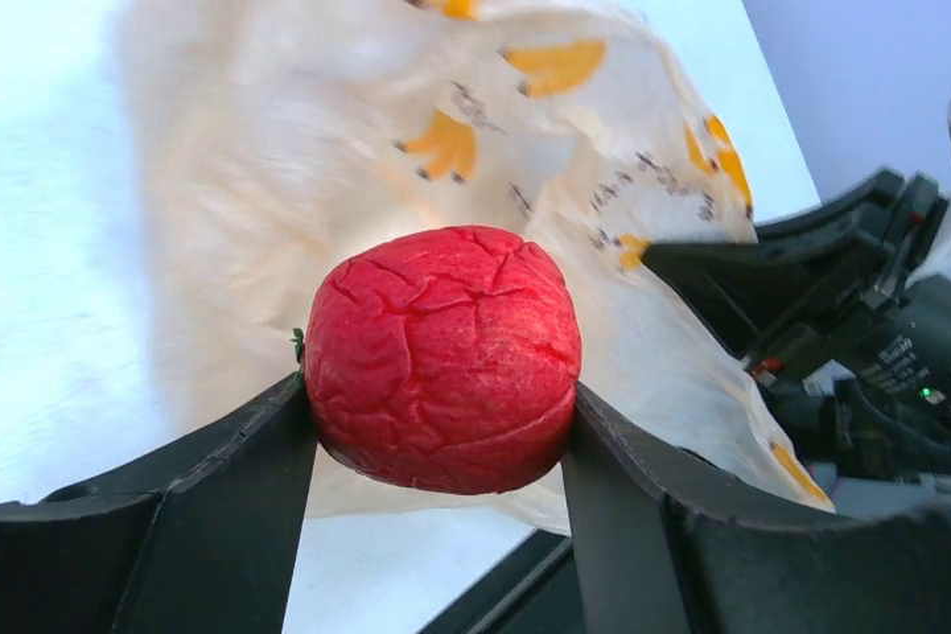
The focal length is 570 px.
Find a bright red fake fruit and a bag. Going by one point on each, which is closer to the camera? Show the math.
Bright red fake fruit: at (443, 355), depth ≈ 11.1 cm
Bag: at (354, 122), depth ≈ 36.3 cm
Depths: 11.1 < 36.3
Closer to the camera: bright red fake fruit
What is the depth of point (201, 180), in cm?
31.1
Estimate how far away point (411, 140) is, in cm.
37.7
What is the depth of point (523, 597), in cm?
38.0
